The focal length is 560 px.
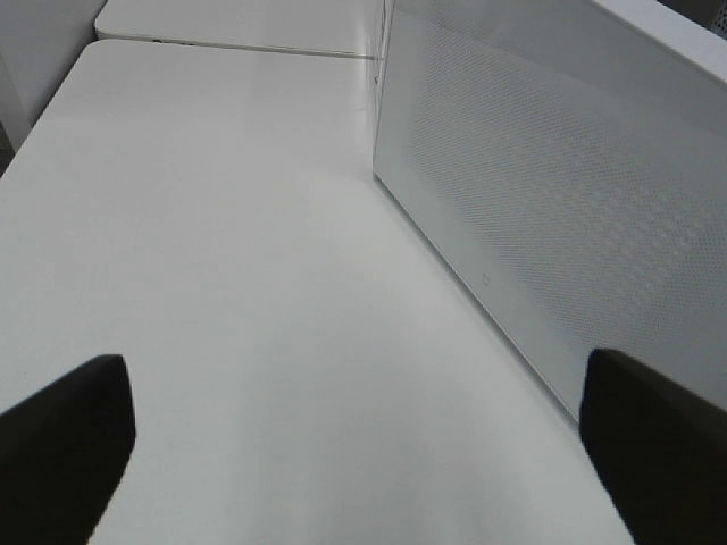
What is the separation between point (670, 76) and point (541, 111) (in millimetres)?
82

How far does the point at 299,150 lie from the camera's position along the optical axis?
561 millimetres

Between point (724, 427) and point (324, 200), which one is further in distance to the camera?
point (324, 200)

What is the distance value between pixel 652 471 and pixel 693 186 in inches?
7.94

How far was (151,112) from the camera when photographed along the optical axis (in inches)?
23.04

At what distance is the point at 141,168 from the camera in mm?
528

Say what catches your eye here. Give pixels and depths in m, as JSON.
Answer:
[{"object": "microwave door", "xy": [557, 193], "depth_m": 0.335}]

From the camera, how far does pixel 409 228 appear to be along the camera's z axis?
0.50m

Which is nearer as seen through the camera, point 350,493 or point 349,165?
point 350,493

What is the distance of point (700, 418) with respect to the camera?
0.09 meters

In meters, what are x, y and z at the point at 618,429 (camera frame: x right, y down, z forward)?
(0.049, 0.035, 0.108)

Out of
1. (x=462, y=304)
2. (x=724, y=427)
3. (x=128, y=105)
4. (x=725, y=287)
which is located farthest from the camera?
(x=128, y=105)

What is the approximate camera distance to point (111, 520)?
0.33 metres

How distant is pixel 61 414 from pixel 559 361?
35.4 cm

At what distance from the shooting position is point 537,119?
0.33 meters

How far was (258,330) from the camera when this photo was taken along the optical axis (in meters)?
0.42

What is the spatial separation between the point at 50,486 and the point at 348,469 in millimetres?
285

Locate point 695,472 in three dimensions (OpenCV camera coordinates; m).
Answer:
(0.051, 0.034, 0.086)
